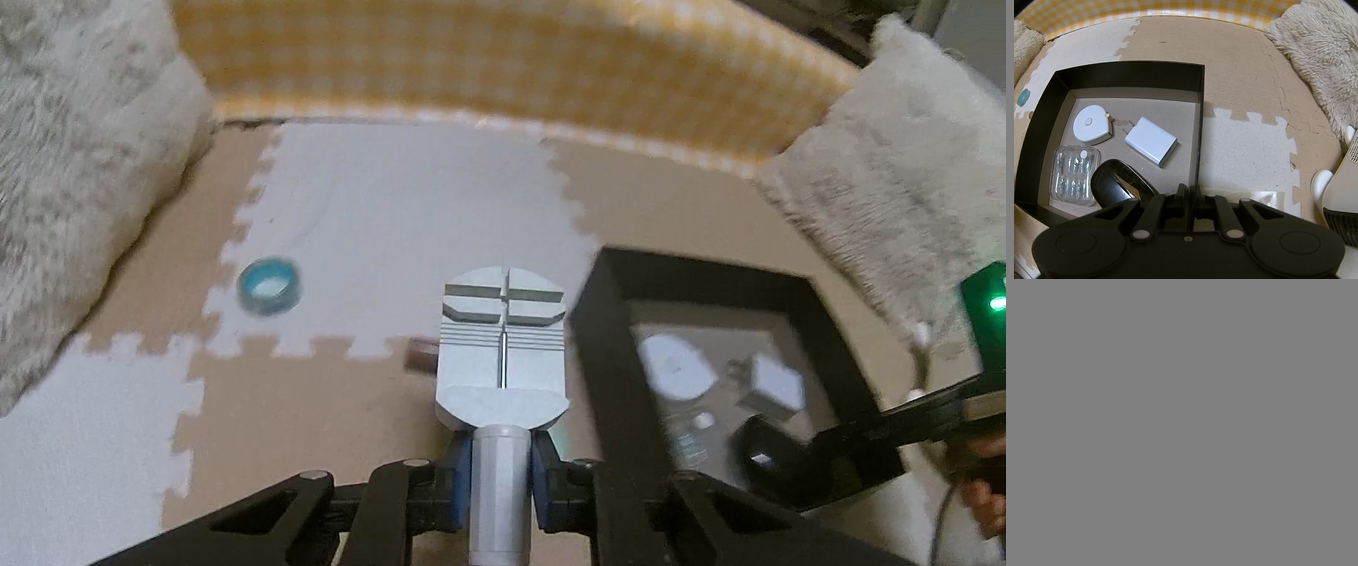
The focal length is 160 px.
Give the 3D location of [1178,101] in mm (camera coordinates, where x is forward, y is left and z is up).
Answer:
(201, 14, 61)

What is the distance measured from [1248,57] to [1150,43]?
0.599 ft

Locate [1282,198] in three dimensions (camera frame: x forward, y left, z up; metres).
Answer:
(0.166, -0.114, -0.061)

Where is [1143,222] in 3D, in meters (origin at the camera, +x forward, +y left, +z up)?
(0.060, 0.019, -0.031)

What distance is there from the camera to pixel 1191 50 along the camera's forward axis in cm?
24.2

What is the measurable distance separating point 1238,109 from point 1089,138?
19.5 centimetres

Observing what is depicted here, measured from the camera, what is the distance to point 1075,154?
167 mm

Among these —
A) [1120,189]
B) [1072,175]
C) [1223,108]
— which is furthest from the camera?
[1223,108]

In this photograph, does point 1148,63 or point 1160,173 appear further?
point 1160,173

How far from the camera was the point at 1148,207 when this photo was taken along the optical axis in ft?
0.247

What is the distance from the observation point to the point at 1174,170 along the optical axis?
174 millimetres

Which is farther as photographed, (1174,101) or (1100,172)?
(1174,101)

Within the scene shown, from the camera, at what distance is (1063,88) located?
159 millimetres

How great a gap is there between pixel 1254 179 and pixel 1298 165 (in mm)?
77

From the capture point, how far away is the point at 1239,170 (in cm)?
18.1

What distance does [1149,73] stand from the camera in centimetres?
15.7

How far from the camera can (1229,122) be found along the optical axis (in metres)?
0.200

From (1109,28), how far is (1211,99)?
1.044 feet

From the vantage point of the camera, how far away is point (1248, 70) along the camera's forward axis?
0.235m

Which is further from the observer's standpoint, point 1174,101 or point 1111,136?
point 1174,101

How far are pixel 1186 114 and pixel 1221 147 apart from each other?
0.058 metres

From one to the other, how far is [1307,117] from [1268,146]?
0.111 m

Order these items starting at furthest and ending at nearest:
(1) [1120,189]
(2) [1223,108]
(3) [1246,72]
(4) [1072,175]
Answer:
(3) [1246,72], (2) [1223,108], (4) [1072,175], (1) [1120,189]
